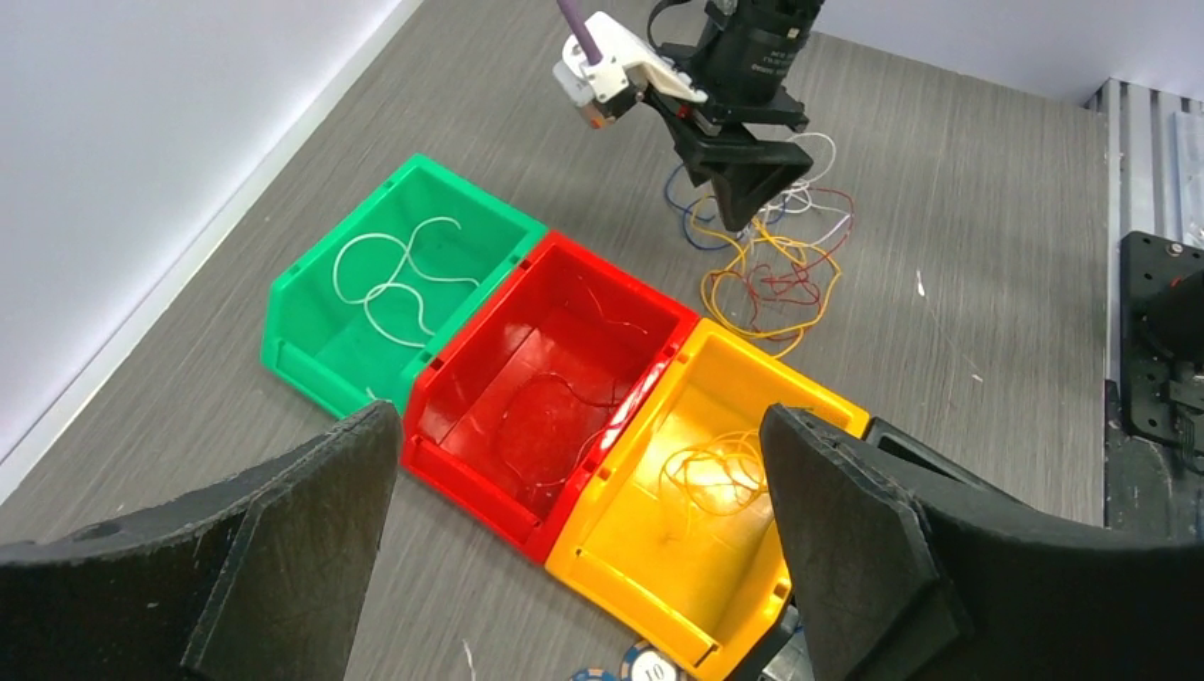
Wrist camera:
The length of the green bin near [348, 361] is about 0.185 metres.
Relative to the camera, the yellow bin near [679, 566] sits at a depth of 0.401 metres.
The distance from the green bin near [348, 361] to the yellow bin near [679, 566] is 0.280 metres.
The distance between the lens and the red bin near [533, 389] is 0.453 metres.
